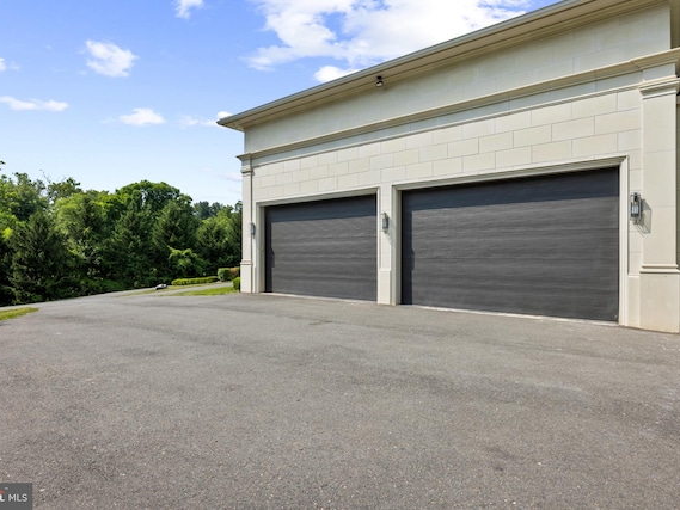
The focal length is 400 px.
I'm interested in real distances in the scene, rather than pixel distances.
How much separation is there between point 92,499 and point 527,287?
878 cm

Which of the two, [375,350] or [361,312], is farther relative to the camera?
[361,312]

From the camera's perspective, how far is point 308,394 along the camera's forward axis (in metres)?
3.98

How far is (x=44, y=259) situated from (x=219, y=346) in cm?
2126

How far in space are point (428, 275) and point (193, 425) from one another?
8.12 meters

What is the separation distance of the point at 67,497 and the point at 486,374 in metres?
4.00

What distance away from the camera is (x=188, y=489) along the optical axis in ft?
7.79

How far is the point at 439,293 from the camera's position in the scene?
10341mm

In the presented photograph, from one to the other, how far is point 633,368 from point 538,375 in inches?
53.4

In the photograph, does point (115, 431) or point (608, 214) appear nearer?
point (115, 431)

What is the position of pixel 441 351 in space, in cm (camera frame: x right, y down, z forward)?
(144, 137, 573)

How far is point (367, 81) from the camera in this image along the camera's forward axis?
11267 mm

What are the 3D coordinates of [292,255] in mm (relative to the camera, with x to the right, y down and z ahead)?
(-1613, 0, 13486)

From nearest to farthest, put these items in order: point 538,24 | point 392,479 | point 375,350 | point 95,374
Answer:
point 392,479 → point 95,374 → point 375,350 → point 538,24

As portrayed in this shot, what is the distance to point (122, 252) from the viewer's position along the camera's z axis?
90.5 ft

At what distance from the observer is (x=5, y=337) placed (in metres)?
7.05

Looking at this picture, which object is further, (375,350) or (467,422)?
(375,350)

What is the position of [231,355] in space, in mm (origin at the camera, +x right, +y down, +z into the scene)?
(-1510, 1391, 5545)

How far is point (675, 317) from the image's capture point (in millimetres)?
7276

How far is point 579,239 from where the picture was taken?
8.39m

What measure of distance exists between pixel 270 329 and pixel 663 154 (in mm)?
7904

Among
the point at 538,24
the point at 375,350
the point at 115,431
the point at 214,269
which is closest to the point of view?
the point at 115,431

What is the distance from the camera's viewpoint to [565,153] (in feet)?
27.6
